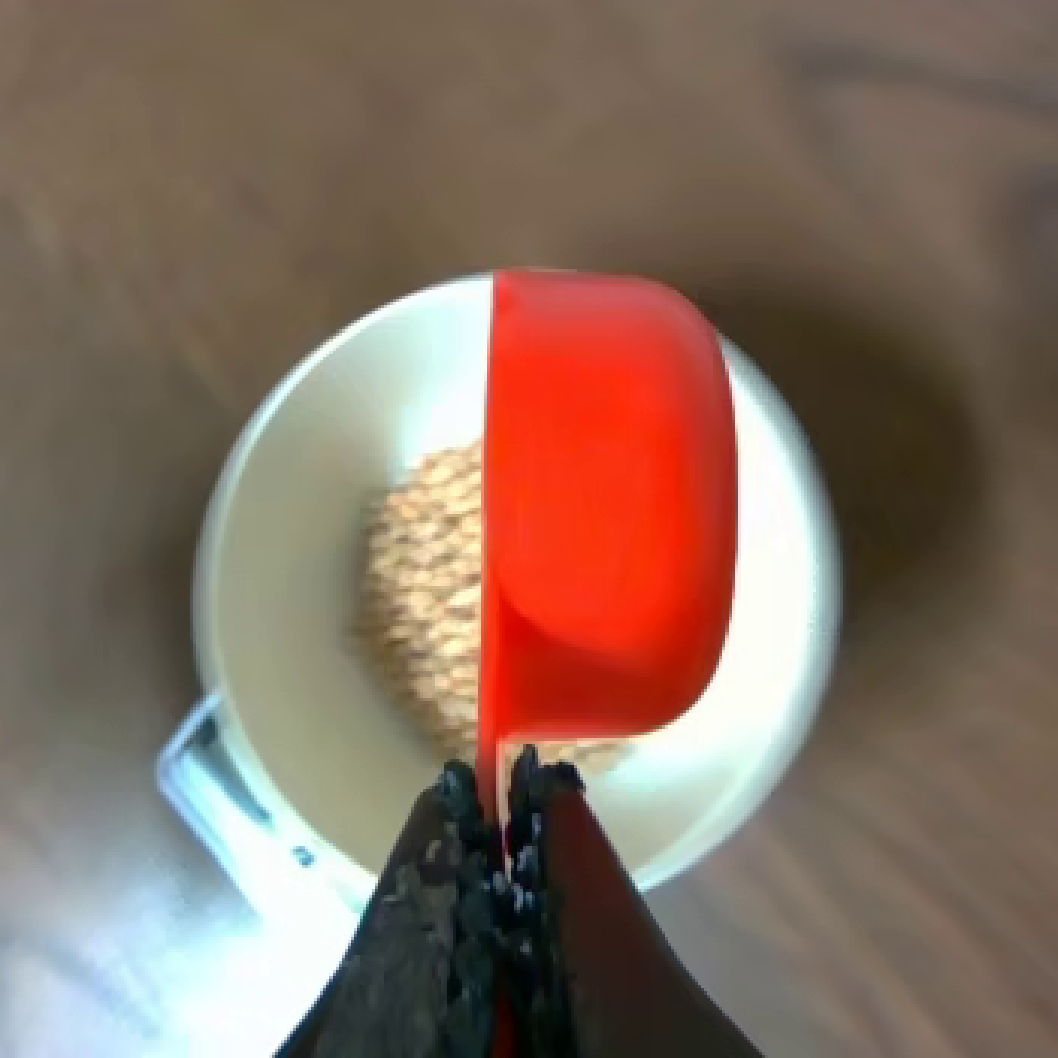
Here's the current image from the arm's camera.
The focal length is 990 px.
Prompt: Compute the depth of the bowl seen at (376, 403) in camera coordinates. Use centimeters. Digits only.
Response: 30.6

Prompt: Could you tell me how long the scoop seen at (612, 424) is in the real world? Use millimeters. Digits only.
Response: 50

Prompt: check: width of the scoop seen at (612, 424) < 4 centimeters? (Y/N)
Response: Y

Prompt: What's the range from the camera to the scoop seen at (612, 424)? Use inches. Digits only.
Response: 3.9

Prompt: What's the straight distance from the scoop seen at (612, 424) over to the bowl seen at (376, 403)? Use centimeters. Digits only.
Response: 21.3

